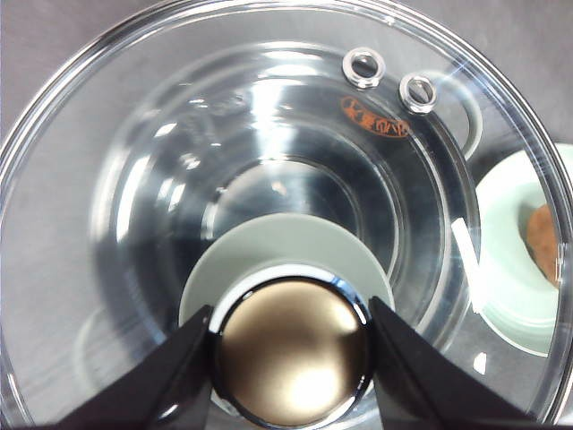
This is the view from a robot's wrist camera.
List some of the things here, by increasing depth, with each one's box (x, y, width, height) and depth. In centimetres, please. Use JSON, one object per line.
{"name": "light green plate", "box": [179, 213, 215, 111], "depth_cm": 10.7}
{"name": "light green plate", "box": [476, 144, 97, 213], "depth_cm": 39.9}

